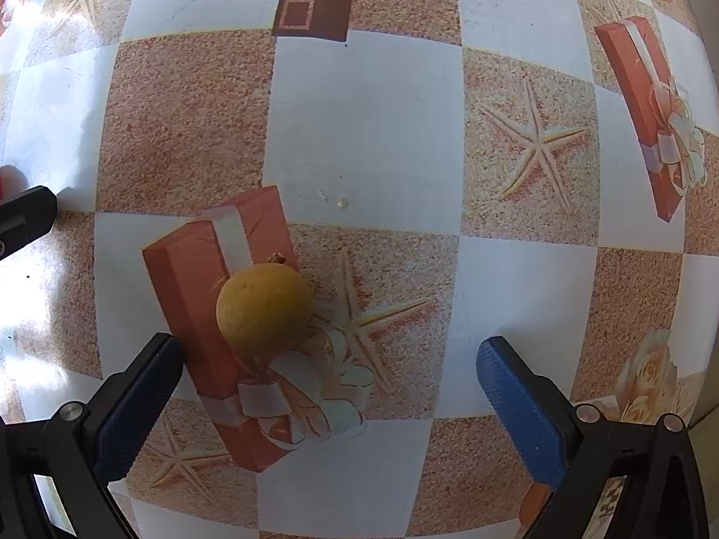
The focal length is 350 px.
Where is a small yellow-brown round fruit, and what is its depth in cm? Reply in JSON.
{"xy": [266, 300], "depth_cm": 10.2}
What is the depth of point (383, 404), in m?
0.127
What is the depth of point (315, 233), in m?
0.124
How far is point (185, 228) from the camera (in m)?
0.124
